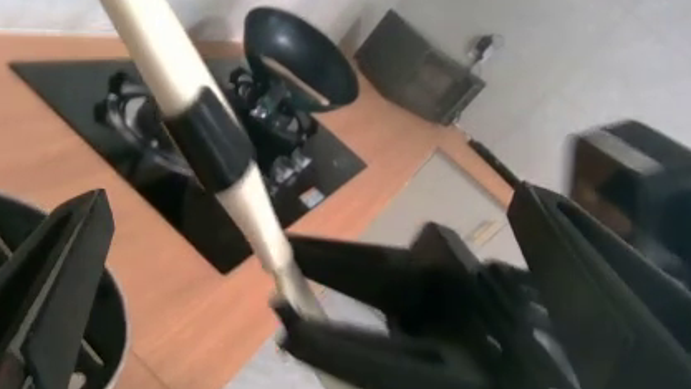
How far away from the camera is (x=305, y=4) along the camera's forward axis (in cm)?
139.4

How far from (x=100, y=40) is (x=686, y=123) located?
1.844m

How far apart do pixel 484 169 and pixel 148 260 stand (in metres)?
1.587

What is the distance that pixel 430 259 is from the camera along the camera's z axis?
0.750 feet

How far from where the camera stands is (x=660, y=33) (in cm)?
187.7

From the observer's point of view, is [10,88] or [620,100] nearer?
[10,88]

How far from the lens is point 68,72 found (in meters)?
0.719

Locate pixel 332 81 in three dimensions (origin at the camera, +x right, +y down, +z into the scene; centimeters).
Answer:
(-2.9, -22.8, 111.1)

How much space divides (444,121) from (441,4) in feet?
1.470

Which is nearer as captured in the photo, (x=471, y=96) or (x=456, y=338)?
(x=456, y=338)

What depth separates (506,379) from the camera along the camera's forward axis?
18.2 cm

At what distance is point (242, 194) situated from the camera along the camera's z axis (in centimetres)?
16.3

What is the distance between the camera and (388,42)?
5.942 ft

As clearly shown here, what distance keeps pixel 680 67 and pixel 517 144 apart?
53.2 centimetres

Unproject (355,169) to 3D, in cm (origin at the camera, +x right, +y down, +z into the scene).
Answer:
(1.8, -5.0, 112.2)

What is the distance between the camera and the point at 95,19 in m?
0.826

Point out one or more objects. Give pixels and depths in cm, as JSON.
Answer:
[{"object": "black cooktop", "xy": [103, 90], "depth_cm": 74.2}, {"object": "handle", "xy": [159, 65], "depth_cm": 13.7}]

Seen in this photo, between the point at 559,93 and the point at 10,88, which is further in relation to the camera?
the point at 559,93
